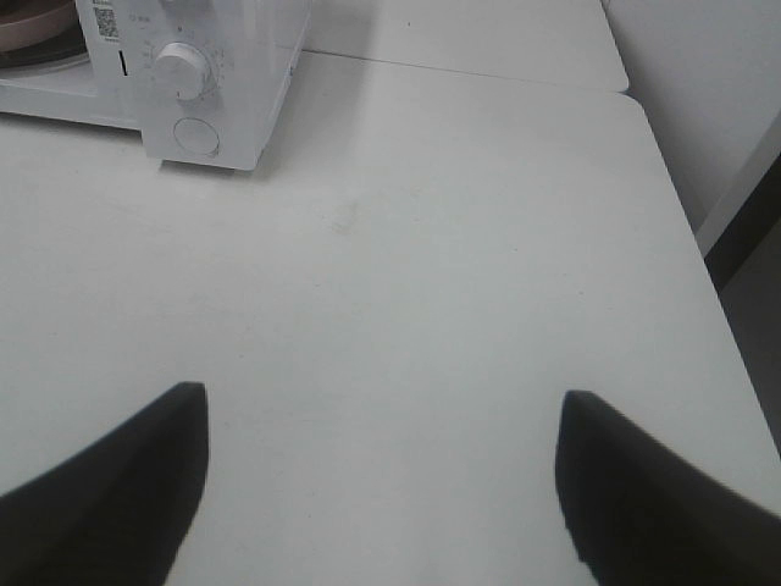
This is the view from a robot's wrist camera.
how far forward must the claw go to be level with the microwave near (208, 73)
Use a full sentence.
The axial distance from the jaws to the microwave near (208, 73) is 0.373 meters.
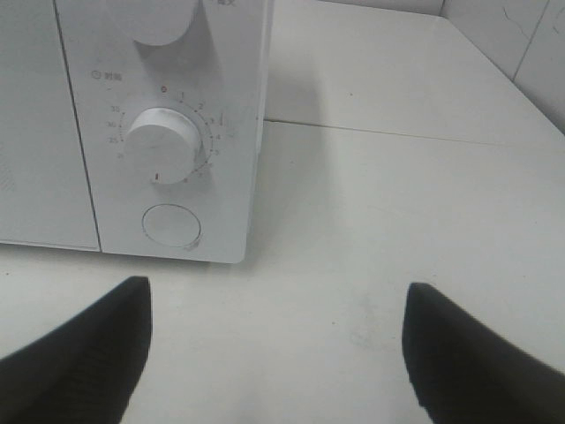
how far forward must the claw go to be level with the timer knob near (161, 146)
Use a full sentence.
The axial distance from the jaws to the timer knob near (161, 146) is 0.116 meters.
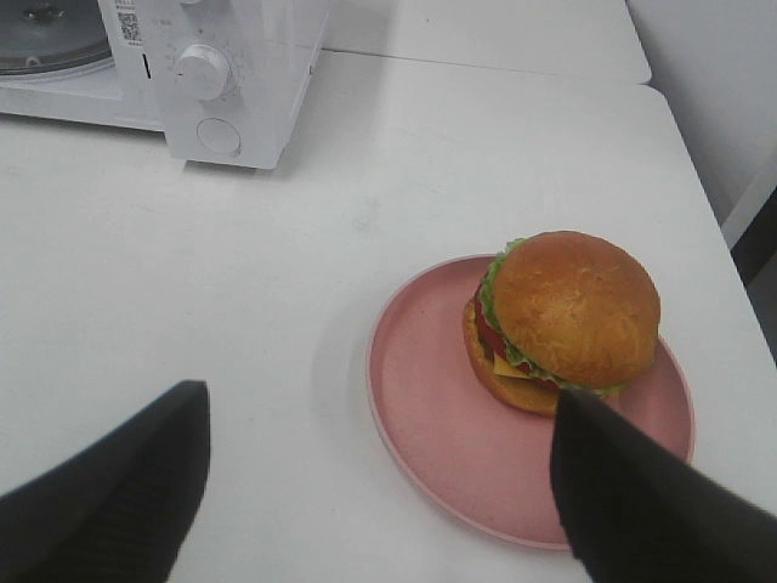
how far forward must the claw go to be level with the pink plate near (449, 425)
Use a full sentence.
The axial distance from the jaws to the pink plate near (449, 425) is 0.209 meters.
